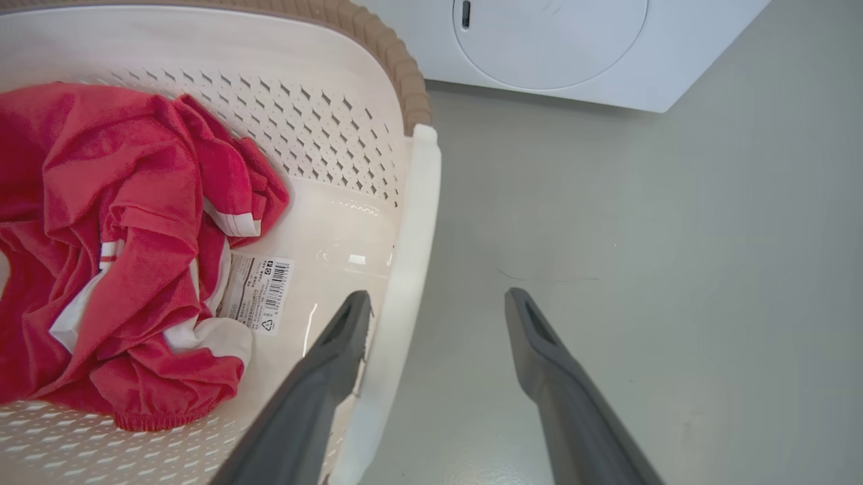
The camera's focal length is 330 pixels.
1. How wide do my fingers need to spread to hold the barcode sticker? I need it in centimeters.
4.3
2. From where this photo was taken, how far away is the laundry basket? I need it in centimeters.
16.5
